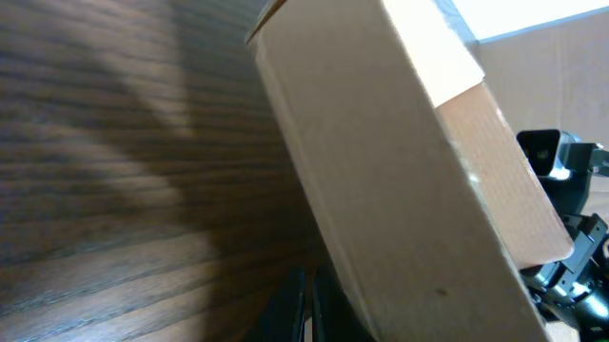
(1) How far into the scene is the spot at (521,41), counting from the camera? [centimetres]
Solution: 78.1 centimetres
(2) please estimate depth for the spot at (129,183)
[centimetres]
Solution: 10.9 centimetres
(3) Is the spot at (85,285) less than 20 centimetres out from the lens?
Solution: yes
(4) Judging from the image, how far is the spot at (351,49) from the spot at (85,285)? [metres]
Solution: 0.106 metres
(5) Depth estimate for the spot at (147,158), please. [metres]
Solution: 0.114 metres
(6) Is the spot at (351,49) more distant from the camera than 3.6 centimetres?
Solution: yes
